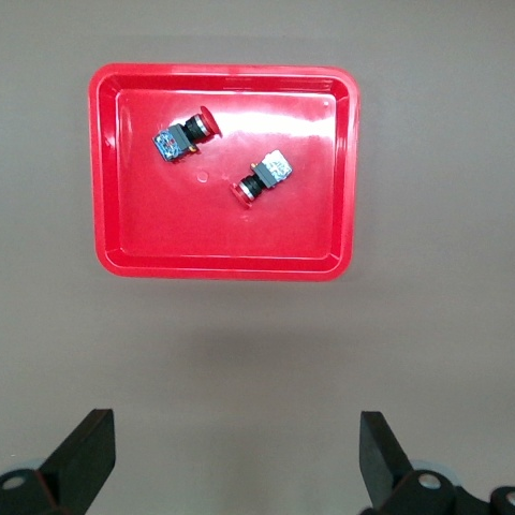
Horizontal alignment with the red tray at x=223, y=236 requires moving which way, left or right? Answer in a sentence. Answer: To grasp the red tray, the jaws have to slide left.
In the image, to point at the red tray, up or down for the end effector? Answer in a sentence. Answer: Per the wrist feed, pointing the jaws at the red tray needs a move up.
What forward distance along the gripper's axis separates the fingertips from the red tray? Answer in a sentence. Answer: The forward offset of the red tray from the gripper's fingertips along the tool axis is 0.402 m.
